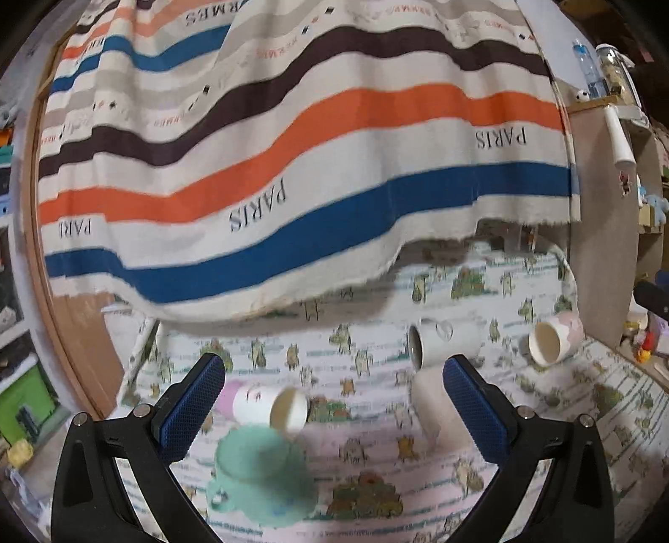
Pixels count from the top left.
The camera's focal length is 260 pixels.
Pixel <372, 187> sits 0.314 meters from the camera.
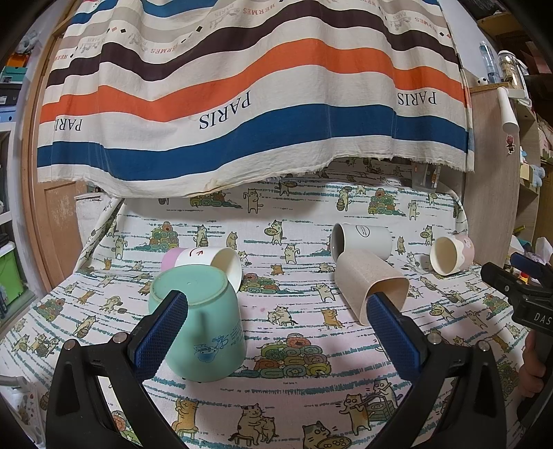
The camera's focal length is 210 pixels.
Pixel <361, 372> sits 0.164 meters from the camera.
